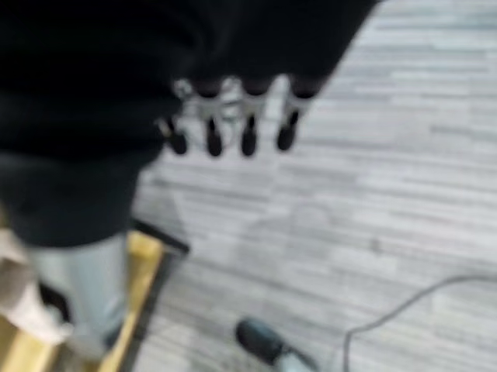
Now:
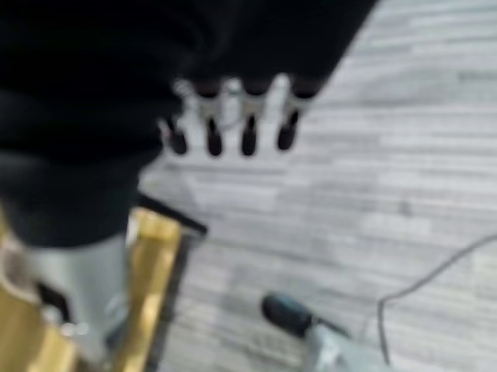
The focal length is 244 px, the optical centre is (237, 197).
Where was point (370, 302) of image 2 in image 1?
[338, 334]
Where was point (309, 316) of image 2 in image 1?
[280, 344]
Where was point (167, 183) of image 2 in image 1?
[154, 199]
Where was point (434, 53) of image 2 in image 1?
[411, 105]
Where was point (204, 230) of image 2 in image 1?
[186, 249]
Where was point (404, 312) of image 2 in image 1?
[369, 346]
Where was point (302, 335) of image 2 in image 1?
[271, 363]
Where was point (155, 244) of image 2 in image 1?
[136, 261]
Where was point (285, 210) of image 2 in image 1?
[266, 237]
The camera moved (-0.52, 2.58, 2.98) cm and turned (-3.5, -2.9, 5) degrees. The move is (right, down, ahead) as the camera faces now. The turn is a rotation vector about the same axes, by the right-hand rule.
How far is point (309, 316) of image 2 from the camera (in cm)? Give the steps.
Match in image 1: (280, 344)
Lens distortion: small
Without the rotation = (280, 344) rotated by (3.5, 2.9, -5) degrees = (303, 321)
Parallax in x = 303 - 309 = -6 px, too small to triangulate
Depth by eye ~ 52.8 cm
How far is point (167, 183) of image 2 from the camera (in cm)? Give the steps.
Match in image 1: (154, 199)
Lens distortion: small
Without the rotation = (154, 199) rotated by (3.5, 2.9, -5) degrees = (167, 191)
Parallax in y = 191 - 183 = 8 px, too small to triangulate
Depth by eye ~ 84.4 cm
